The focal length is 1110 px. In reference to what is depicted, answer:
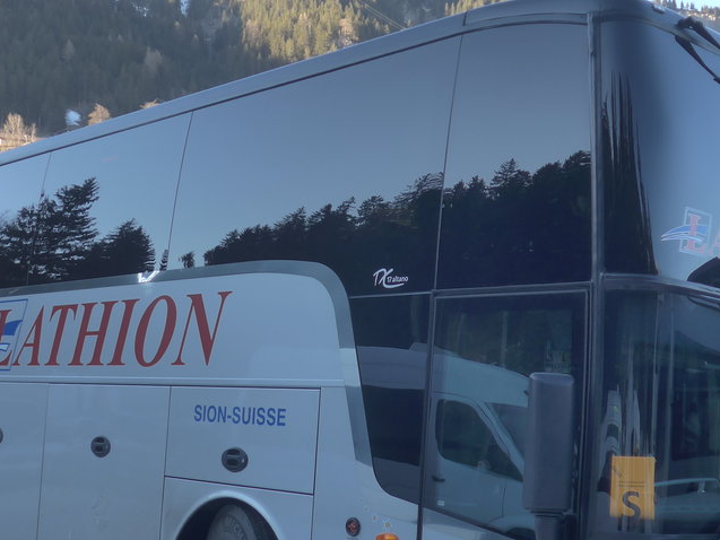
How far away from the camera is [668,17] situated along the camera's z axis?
544cm

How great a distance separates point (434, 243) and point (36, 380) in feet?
14.0

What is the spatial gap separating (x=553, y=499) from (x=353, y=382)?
5.16 feet

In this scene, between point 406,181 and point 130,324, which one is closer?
point 406,181

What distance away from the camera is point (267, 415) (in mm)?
6459

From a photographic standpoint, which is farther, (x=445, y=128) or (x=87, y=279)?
(x=87, y=279)

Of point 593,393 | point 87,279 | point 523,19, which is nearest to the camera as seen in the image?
point 593,393

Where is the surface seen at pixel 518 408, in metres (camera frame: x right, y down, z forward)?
(0.72, 0.63, 5.06)

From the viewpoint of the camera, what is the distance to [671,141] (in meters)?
5.09

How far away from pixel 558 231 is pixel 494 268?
41 centimetres

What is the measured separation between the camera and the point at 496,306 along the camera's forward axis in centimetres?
529

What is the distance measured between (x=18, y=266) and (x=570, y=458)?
5.89 meters

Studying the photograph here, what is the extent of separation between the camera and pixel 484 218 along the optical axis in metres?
5.47

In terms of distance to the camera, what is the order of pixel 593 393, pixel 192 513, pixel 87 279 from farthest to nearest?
pixel 87 279
pixel 192 513
pixel 593 393

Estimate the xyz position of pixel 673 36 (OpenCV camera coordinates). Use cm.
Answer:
(149, -111, 540)

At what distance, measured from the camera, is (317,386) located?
20.2ft

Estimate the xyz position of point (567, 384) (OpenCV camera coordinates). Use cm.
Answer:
(86, 48, 461)

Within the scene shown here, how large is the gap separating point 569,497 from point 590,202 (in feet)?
4.27

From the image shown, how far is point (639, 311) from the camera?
189 inches

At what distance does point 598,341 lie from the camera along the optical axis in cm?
481

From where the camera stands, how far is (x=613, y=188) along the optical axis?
494 centimetres

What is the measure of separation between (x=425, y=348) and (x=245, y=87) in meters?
2.61

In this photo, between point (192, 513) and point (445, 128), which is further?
point (192, 513)
